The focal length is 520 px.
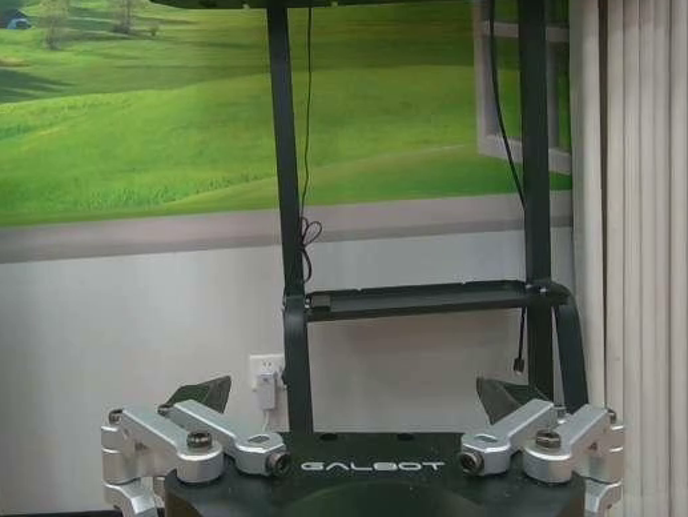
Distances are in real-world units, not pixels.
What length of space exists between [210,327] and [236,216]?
270mm

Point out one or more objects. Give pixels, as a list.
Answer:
- TV stand (422, 296)

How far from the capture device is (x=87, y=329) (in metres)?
1.226

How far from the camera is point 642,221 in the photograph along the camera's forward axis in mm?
1077

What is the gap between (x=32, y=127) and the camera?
1.182 m

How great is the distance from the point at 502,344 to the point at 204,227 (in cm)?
75.7

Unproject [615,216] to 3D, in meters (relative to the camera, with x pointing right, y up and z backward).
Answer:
(0.554, 0.085, -1.079)

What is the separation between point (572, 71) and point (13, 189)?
1.282m

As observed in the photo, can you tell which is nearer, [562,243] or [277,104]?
[277,104]

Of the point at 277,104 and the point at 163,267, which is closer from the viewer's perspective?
the point at 277,104

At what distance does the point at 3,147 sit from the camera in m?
1.184

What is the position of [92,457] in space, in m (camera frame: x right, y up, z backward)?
(-0.617, -0.488, -1.243)

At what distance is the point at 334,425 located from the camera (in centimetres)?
125.3

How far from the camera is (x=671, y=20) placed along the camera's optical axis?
105.6cm

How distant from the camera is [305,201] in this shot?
1.208m

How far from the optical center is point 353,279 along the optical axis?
1229 millimetres

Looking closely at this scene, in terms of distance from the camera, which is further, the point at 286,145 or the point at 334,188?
the point at 334,188

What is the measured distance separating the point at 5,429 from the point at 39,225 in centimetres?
51.4
